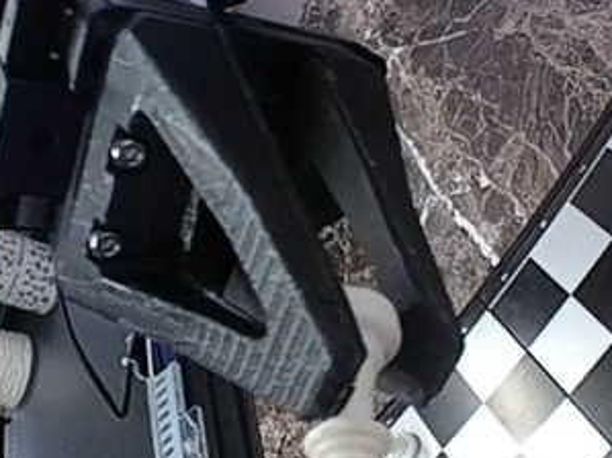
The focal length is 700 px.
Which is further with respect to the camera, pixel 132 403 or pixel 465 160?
pixel 132 403

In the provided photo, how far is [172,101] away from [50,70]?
0.127 ft

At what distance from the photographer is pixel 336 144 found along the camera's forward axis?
0.467ft

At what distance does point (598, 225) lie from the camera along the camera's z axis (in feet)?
0.972

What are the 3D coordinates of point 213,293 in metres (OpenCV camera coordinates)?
(-0.018, 0.013, 0.140)

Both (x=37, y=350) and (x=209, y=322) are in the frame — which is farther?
(x=37, y=350)

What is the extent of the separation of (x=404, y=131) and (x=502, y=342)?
17.3cm

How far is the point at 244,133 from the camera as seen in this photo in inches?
4.75

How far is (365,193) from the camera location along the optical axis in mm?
134

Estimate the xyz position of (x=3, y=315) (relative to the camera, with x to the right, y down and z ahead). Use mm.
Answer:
(-419, 126, 910)

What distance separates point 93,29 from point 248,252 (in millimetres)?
55

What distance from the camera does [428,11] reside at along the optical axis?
0.458m

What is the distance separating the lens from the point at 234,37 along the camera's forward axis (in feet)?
0.469

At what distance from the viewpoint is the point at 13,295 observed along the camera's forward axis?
2.585 feet

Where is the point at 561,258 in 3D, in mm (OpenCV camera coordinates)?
(117, 15, 308)

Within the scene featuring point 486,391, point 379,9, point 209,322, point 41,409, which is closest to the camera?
point 209,322

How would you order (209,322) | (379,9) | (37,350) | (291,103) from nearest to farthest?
(209,322) < (291,103) < (379,9) < (37,350)

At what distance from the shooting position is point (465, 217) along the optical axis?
382 mm

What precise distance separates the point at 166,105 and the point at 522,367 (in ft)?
0.779

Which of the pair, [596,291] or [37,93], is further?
[596,291]

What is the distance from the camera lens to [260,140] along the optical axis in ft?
0.398

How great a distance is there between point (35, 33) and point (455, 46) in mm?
338
